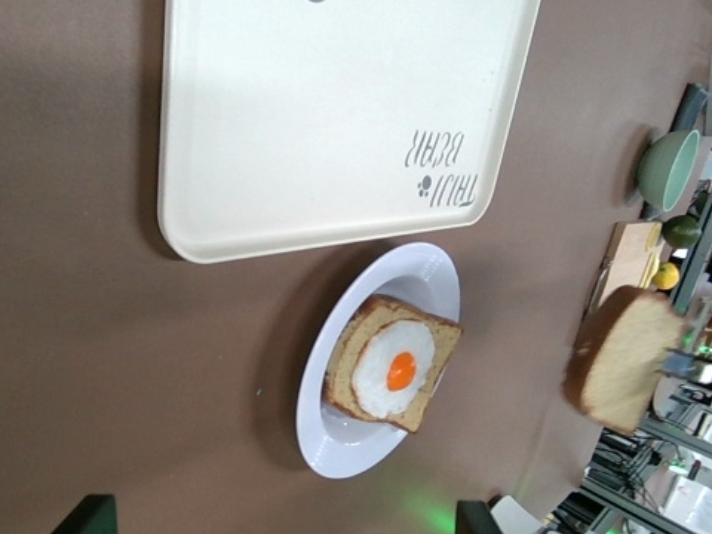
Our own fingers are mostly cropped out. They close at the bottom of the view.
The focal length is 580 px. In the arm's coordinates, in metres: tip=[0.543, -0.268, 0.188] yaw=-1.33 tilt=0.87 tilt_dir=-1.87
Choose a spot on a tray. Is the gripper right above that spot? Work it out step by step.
Tray: at (340, 89)
Going straight down, the gripper lands at: (21, 313)
Error right in the picture ≈ 0.229 m
Error up in the picture ≈ 0.081 m
Picture right, in the arm's axes = (cos(yaw), sin(yaw)) = (cos(-1.33), sin(-1.33)) = (0.238, -0.971)
Picture up, in the arm's axes = (-sin(yaw), cos(yaw)) = (0.971, 0.238)
Move = error right × picture right + error up × picture up = 0.229 × (0.238, -0.971) + 0.081 × (0.971, 0.238) = (0.133, -0.203) m
New position = tip + move = (0.543, -0.268) + (0.133, -0.203) = (0.676, -0.471) m
Distance to move = √(0.133² + (-0.203)²) = 0.243 m
Lined up (within 0.02 m)? 0.243 ≥ 0.02, so no
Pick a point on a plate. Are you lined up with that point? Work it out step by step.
Plate: at (340, 445)
Going straight down, the gripper lands at: (21, 313)
Error right in the picture ≈ 0.209 m
Error up in the picture ≈ -0.208 m
Picture right, in the arm's axes = (cos(yaw), sin(yaw)) = (cos(-1.33), sin(-1.33)) = (0.238, -0.971)
Picture up, in the arm's axes = (-sin(yaw), cos(yaw)) = (0.971, 0.238)
Move = error right × picture right + error up × picture up = 0.209 × (0.238, -0.971) + (-0.208) × (0.971, 0.238) = (-0.152, -0.252) m
New position = tip + move = (0.543, -0.268) + (-0.152, -0.252) = (0.391, -0.520) m
Distance to move = √((-0.152)² + (-0.252)²) = 0.294 m
Lined up (within 0.02 m)? 0.294 ≥ 0.02, so no
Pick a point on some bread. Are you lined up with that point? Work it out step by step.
Bread: at (380, 312)
Going straight down, the gripper lands at: (21, 313)
Error right in the picture ≈ 0.256 m
Error up in the picture ≈ -0.093 m
Picture right, in the arm's axes = (cos(yaw), sin(yaw)) = (cos(-1.33), sin(-1.33)) = (0.238, -0.971)
Picture up, in the arm's axes = (-sin(yaw), cos(yaw)) = (0.971, 0.238)
Move = error right × picture right + error up × picture up = 0.256 × (0.238, -0.971) + (-0.093) × (0.971, 0.238) = (-0.029, -0.271) m
New position = tip + move = (0.543, -0.268) + (-0.029, -0.271) = (0.514, -0.539) m
Distance to move = √((-0.029)² + (-0.271)²) = 0.273 m
Lined up (within 0.02 m)? 0.273 ≥ 0.02, so no
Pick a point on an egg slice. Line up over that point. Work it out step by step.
Egg slice: at (393, 365)
Going straight down, the gripper lands at: (21, 313)
Error right in the picture ≈ 0.260 m
Error up in the picture ≈ -0.142 m
Picture right, in the arm's axes = (cos(yaw), sin(yaw)) = (cos(-1.33), sin(-1.33)) = (0.238, -0.971)
Picture up, in the arm's axes = (-sin(yaw), cos(yaw)) = (0.971, 0.238)
Move = error right × picture right + error up × picture up = 0.260 × (0.238, -0.971) + (-0.142) × (0.971, 0.238) = (-0.076, -0.286) m
New position = tip + move = (0.543, -0.268) + (-0.076, -0.286) = (0.467, -0.554) m
Distance to move = √((-0.076)² + (-0.286)²) = 0.296 m
Lined up to begin with (within 0.02 m)? 0.296 ≥ 0.02, so no
